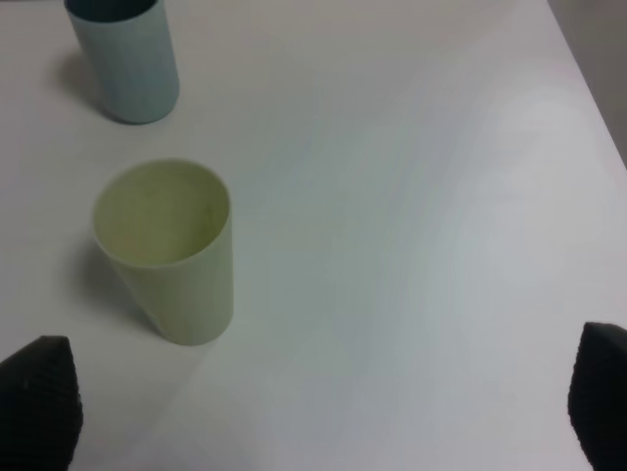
How much distance lies between pixel <493, 181> and pixel <79, 110>, point to point (centimeters)? 35.9 cm
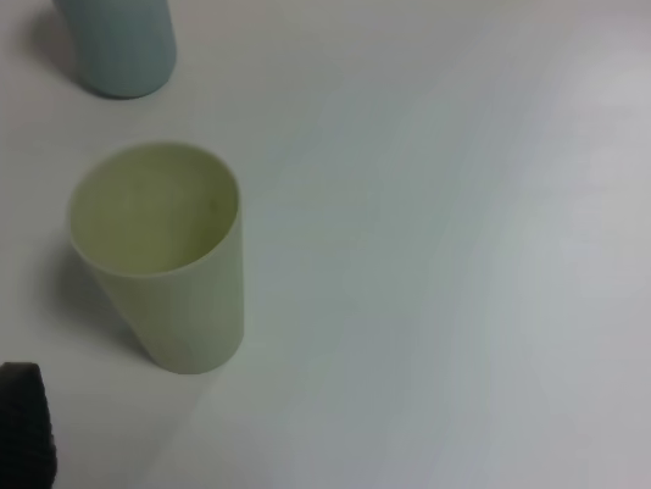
How much distance lies between pixel <608, 293> and pixel <505, 181>, point to point (centimeters)? 9.9 cm
